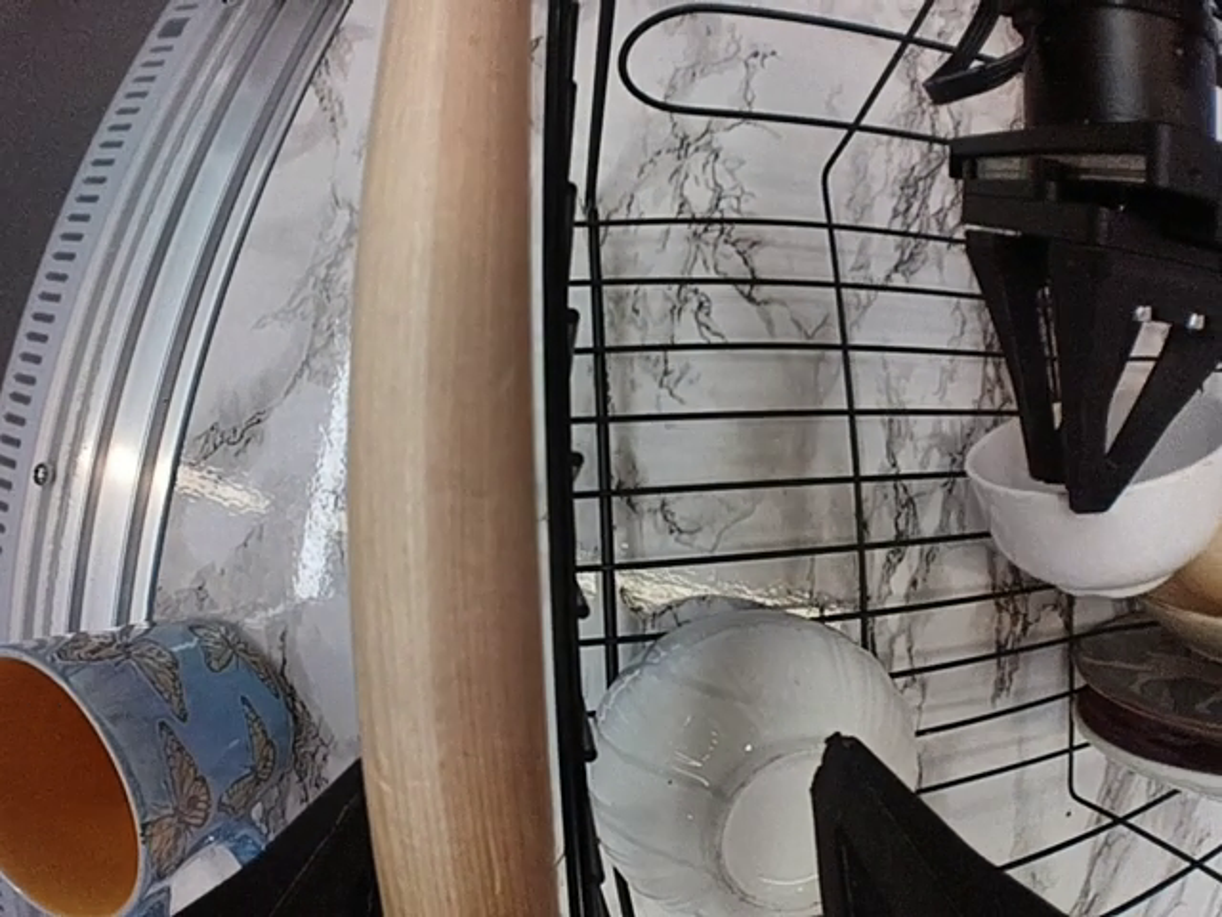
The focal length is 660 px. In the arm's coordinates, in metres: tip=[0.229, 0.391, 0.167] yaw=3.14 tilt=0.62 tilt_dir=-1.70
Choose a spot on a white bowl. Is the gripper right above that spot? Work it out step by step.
White bowl: at (1117, 553)
Where the gripper would land: (566, 646)
Offset right in the picture ≈ 0.156 m
Offset up in the picture ≈ 0.029 m
Picture right, in the arm's axes = (cos(yaw), sin(yaw)) = (cos(3.14), sin(3.14)) = (-1.000, 0.002)
Picture up, in the arm's axes = (-sin(yaw), cos(yaw)) = (-0.002, -1.000)
Move = offset right × picture right + offset up × picture up = 0.156 × (-1.000, 0.002) + 0.029 × (-0.002, -1.000) = (-0.156, -0.029) m
Goal = tip + move = (0.229, 0.391) + (-0.156, -0.029) = (0.073, 0.362) m
Length of the move = √((-0.156)² + (-0.029)²) = 0.159 m
Lined up (within 0.02 m)? 0.159 ≥ 0.02, so no
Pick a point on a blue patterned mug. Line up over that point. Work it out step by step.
Blue patterned mug: at (146, 736)
Where the gripper would land: (566, 646)
Offset right in the picture ≈ -0.120 m
Offset up in the picture ≈ -0.018 m
Picture right, in the arm's axes = (cos(yaw), sin(yaw)) = (cos(3.14), sin(3.14)) = (-1.000, 0.002)
Picture up, in the arm's axes = (-sin(yaw), cos(yaw)) = (-0.002, -1.000)
Move = offset right × picture right + offset up × picture up = -0.120 × (-1.000, 0.002) + (-0.018) × (-0.002, -1.000) = (0.120, 0.018) m
Goal = tip + move = (0.229, 0.391) + (0.120, 0.018) = (0.349, 0.409) m
Length of the move = √(0.120² + 0.018²) = 0.121 m
Lined up already (within 0.02 m)? 0.121 ≥ 0.02, so no
